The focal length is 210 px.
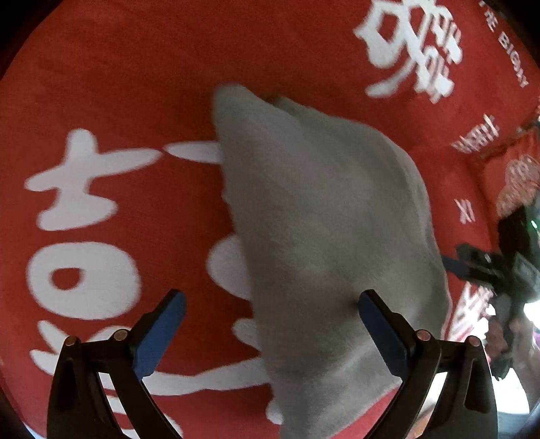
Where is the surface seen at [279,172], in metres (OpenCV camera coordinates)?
(0.005, -0.033, 0.115)

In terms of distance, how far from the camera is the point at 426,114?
181 millimetres

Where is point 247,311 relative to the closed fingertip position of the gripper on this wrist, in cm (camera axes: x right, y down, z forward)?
(-1.8, 2.6, 1.7)

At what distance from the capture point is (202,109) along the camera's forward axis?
0.155 m

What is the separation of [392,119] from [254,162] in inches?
7.74

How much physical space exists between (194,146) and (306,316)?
0.517 ft

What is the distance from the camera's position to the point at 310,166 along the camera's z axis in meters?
0.120

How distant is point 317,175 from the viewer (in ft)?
0.392

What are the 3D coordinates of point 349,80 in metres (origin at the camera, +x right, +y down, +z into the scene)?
(0.069, -0.133, 0.141)

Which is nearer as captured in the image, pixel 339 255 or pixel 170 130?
pixel 339 255

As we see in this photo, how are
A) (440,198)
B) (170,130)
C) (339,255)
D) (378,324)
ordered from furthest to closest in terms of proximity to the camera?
(440,198) → (170,130) → (339,255) → (378,324)

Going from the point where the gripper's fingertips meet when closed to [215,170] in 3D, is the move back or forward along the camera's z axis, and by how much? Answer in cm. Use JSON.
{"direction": "forward", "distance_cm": 3.1}

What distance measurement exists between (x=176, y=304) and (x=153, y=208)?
0.084m

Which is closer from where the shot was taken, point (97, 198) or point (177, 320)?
point (177, 320)

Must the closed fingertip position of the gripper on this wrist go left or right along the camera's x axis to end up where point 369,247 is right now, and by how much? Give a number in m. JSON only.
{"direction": "right", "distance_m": 0.058}

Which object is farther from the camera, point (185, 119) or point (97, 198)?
point (185, 119)

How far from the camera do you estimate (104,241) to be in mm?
125

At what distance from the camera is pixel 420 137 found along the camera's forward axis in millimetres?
232

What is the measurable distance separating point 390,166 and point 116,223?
0.214 metres

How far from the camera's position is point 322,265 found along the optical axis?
0.105 meters

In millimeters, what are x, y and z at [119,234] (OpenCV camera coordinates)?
(-119, 4, 131)

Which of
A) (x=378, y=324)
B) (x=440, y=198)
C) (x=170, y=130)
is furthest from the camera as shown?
(x=440, y=198)

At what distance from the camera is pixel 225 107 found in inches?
5.26

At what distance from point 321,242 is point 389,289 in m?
0.058

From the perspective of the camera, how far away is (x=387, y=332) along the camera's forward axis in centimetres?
7.1

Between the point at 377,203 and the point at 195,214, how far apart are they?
131 mm

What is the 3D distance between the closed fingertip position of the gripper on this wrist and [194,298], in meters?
0.058
